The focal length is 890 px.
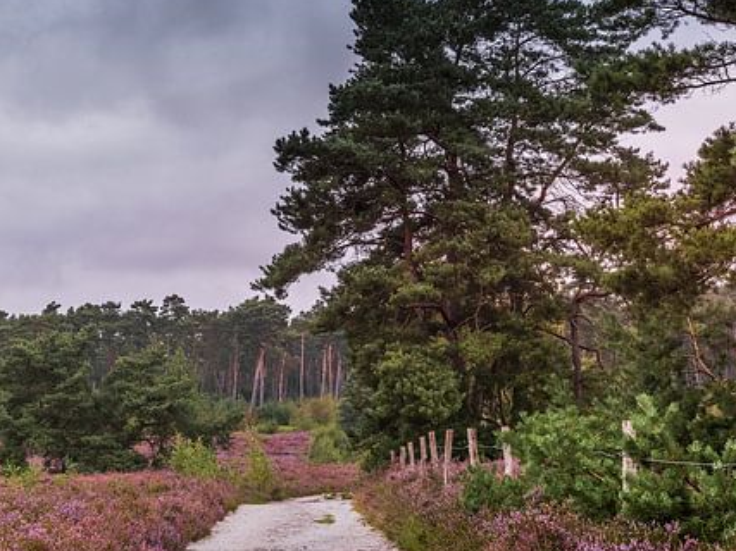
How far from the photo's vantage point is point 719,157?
46.4 feet

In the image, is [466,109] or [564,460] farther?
[466,109]

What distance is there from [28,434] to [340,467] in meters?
16.0

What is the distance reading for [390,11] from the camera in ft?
103

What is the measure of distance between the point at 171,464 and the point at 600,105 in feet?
77.5

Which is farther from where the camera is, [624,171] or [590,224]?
[624,171]

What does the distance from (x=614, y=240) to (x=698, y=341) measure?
283cm

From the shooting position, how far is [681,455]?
8.46m

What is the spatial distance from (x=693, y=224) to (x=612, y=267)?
5.53ft

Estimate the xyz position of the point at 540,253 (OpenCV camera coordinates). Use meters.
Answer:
(5.32, -0.66, 27.39)

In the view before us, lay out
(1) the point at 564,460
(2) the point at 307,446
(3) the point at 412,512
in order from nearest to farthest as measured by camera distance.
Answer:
(1) the point at 564,460
(3) the point at 412,512
(2) the point at 307,446

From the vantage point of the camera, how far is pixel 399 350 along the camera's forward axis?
27.9m

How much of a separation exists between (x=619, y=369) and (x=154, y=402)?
29.5 metres

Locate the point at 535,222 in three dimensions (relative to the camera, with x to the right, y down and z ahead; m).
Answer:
(5.70, -1.78, 30.31)

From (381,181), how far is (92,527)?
18794mm

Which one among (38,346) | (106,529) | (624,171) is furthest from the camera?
(38,346)

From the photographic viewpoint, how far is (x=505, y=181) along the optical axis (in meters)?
29.5

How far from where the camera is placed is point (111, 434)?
41.8 meters

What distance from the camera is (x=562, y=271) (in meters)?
28.4

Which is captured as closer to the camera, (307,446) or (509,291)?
(509,291)

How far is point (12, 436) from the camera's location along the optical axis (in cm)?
4079

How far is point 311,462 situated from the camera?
52.5 m

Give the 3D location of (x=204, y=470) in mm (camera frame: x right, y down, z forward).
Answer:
(-6423, 7705, 35302)
